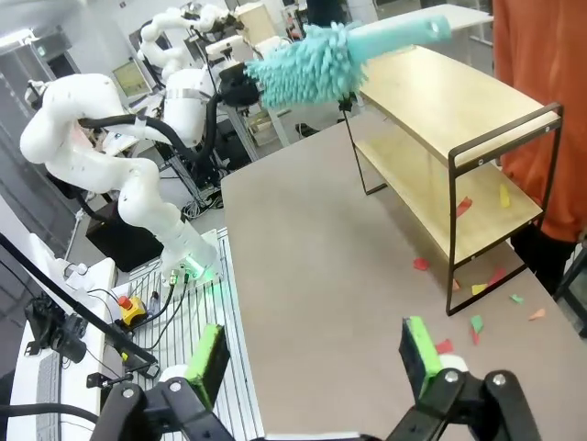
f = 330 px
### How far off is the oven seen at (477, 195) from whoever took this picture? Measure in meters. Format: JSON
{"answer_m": null}

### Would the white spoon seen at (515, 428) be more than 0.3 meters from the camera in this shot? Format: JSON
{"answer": null}

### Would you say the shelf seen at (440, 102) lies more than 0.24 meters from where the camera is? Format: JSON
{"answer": true}

